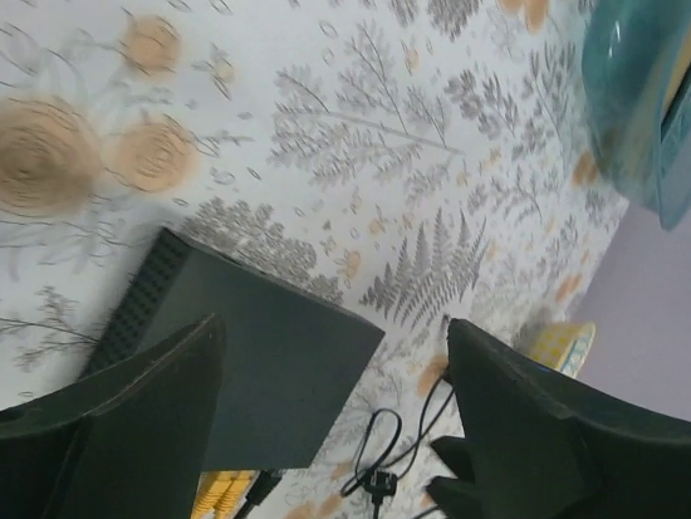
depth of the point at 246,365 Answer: About 22.9 cm.
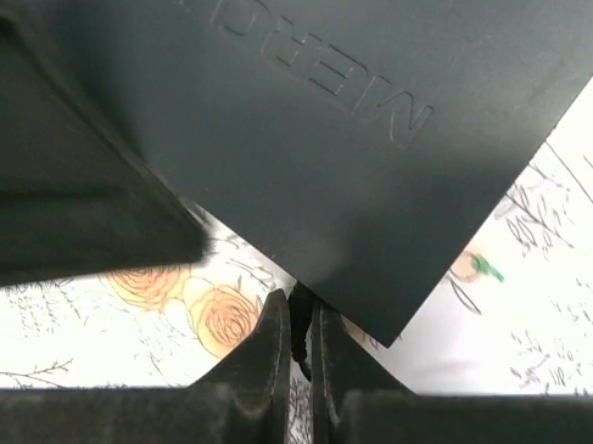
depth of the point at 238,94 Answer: About 13.2 cm.
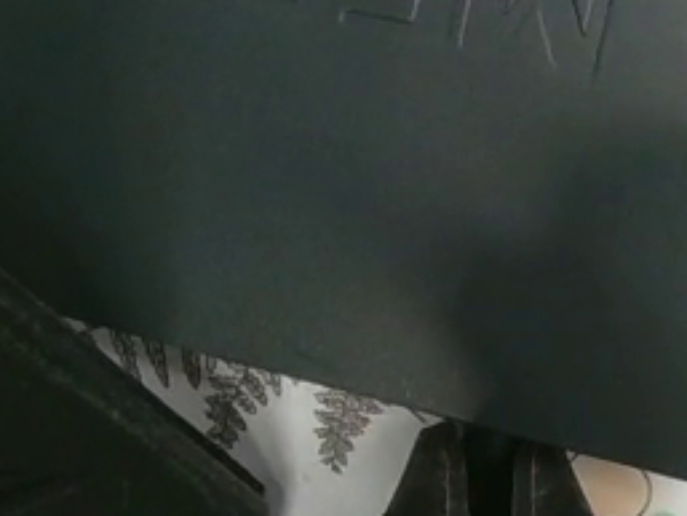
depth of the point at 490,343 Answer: About 12.4 cm.
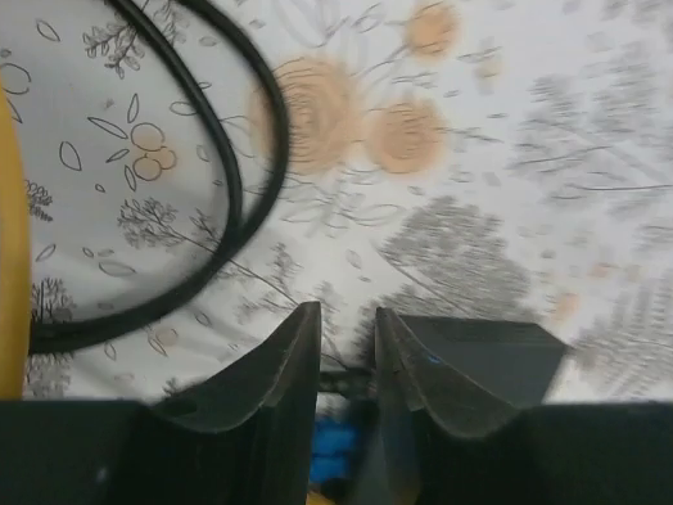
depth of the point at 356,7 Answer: About 16.5 cm.
